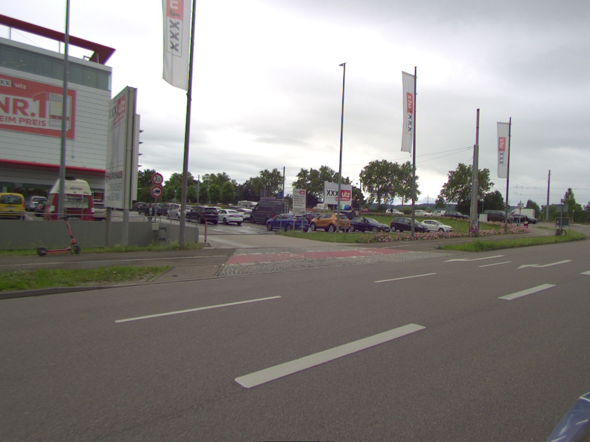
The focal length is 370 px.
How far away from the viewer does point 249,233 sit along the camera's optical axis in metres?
24.1

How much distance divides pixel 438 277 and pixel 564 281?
121 inches

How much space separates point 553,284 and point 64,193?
2033 cm

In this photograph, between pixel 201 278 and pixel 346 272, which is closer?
pixel 201 278

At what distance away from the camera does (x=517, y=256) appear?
16.5 metres

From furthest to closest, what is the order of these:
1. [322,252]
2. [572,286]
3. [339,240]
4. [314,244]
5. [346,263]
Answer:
1. [339,240]
2. [314,244]
3. [322,252]
4. [346,263]
5. [572,286]

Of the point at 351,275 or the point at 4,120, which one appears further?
the point at 4,120

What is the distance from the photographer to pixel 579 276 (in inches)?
404

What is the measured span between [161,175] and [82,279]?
11454mm

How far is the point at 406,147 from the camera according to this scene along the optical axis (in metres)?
23.8

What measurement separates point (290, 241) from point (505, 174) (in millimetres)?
25324

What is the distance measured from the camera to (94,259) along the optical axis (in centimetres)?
1075

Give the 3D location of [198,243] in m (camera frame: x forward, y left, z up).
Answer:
(14.87, 3.90, -0.89)

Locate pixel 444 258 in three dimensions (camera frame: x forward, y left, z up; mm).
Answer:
(15411, -6302, -1527)

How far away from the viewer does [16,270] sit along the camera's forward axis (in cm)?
787

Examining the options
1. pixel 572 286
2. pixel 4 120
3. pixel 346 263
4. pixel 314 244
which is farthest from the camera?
pixel 4 120

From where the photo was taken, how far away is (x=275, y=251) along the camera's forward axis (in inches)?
590

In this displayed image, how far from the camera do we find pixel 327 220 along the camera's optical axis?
31448mm

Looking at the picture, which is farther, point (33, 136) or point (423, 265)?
point (33, 136)

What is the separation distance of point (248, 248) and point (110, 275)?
7.37m

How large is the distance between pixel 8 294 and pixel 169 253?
601 cm

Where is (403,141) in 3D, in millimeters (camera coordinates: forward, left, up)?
(23814, -7125, 5020)

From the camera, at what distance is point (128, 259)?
437 inches
